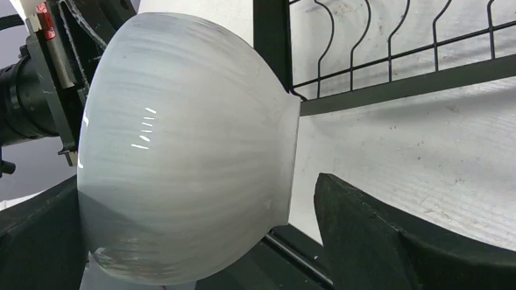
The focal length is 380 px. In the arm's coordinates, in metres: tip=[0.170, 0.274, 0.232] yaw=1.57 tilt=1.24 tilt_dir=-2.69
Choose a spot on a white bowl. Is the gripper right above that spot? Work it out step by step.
White bowl: at (179, 149)
Spot straight below the gripper: (445, 181)
Error right in the picture ≈ 0.024 m (measured in the arm's xy plane; from this camera angle, the point appears left of the landing spot)
Error up in the picture ≈ 0.007 m
Picture right, in the arm's axes = (cos(yaw), sin(yaw)) = (cos(1.57), sin(1.57)) = (0.001, 1.000)
Picture up, in the arm's axes = (-sin(yaw), cos(yaw)) = (-1.000, 0.001)
Move = error right × picture right + error up × picture up = 0.024 × (0.001, 1.000) + 0.007 × (-1.000, 0.001) = (-0.007, 0.024) m
New position = tip + move = (0.170, 0.274) + (-0.007, 0.024) = (0.163, 0.298) m
Length of the move = √((-0.007)² + 0.024²) = 0.025 m
Lined up (within 0.02 m)? 0.025 ≥ 0.02, so no
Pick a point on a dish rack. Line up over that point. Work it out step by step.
Dish rack: at (415, 9)
Spot straight below the gripper: (445, 181)
Error right in the picture ≈ -0.010 m
Error up in the picture ≈ 0.144 m
Picture right, in the arm's axes = (cos(yaw), sin(yaw)) = (cos(1.57), sin(1.57)) = (0.001, 1.000)
Picture up, in the arm's axes = (-sin(yaw), cos(yaw)) = (-1.000, 0.001)
Move = error right × picture right + error up × picture up = -0.010 × (0.001, 1.000) + 0.144 × (-1.000, 0.001) = (-0.144, -0.010) m
New position = tip + move = (0.170, 0.274) + (-0.144, -0.010) = (0.026, 0.264) m
Length of the move = √((-0.144)² + (-0.010)²) = 0.144 m
Lined up to begin with (within 0.02 m)? 0.144 ≥ 0.02, so no
